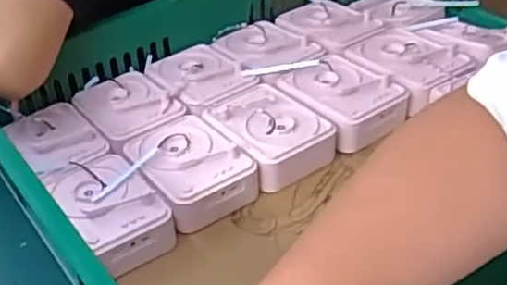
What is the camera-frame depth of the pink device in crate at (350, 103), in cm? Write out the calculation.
Edges: (287, 72), (362, 148)
Physical size across the view: about 12.1 cm
Size in the image = sqrt((362 - 287)^2 + (148 - 72)^2) = 107 px
Focal length: about 620 px
Depth = focal length * physical size / size in the image = 620 * 12.1 / 107 = 70.1 cm
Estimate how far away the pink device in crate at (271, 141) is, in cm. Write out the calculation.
Edges: (243, 92), (310, 174)
Physical size across the view: about 11.4 cm
Size in the image = sqrt((310 - 243)^2 + (174 - 92)^2) = 106 px
Depth = focal length * physical size / size in the image = 620 * 11.4 / 106 = 66.7 cm
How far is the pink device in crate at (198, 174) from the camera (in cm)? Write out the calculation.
Edges: (164, 124), (228, 214)
Physical size across the view: about 11.4 cm
Size in the image = sqrt((228 - 164)^2 + (214 - 124)^2) = 110 px
Depth = focal length * physical size / size in the image = 620 * 11.4 / 110 = 64.3 cm
